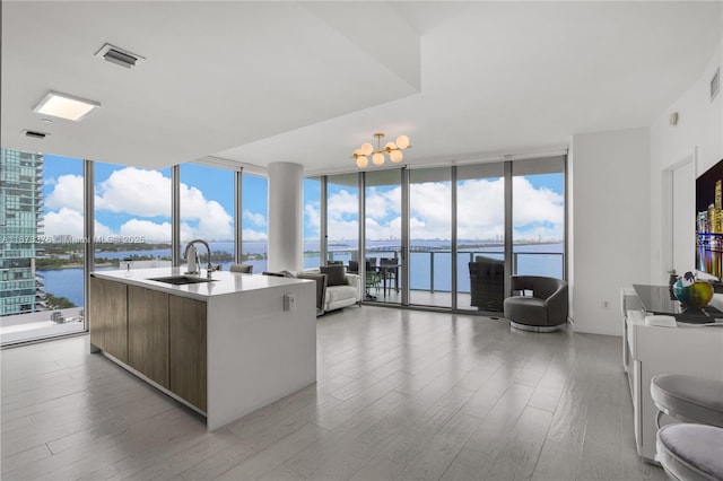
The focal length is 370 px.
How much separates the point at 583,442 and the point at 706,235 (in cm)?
179

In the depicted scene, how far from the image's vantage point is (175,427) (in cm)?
261

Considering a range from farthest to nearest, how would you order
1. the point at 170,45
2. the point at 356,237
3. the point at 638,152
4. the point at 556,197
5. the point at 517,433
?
the point at 356,237, the point at 556,197, the point at 638,152, the point at 517,433, the point at 170,45

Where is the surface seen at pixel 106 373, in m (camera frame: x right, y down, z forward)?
(-2.45, 1.27, 3.57)

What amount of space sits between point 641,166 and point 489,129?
76.0 inches

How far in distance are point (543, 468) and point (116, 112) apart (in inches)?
153

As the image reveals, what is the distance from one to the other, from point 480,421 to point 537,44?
110 inches

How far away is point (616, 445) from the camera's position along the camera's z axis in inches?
94.3

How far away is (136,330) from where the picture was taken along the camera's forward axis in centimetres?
335

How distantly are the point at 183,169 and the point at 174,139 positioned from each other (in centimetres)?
258

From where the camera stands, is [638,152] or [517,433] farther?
[638,152]

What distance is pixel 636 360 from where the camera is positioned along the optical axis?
2.30 metres

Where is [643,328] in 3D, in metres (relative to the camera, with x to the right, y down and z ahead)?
(1.70, 0.53, 2.25)

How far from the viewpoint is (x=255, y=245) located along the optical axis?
285 inches

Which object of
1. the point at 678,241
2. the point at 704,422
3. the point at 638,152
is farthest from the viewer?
the point at 638,152

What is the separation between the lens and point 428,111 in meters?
4.15

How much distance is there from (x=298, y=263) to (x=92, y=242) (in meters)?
3.18

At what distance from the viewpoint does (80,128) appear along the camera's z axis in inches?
128

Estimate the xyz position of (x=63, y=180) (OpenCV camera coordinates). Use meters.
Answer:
(-4.00, -0.81, 5.00)

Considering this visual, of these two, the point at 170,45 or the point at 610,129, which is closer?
the point at 170,45

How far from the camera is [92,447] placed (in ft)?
7.79

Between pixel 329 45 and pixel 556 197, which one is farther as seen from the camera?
pixel 556 197

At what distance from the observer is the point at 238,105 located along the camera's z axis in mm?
2902
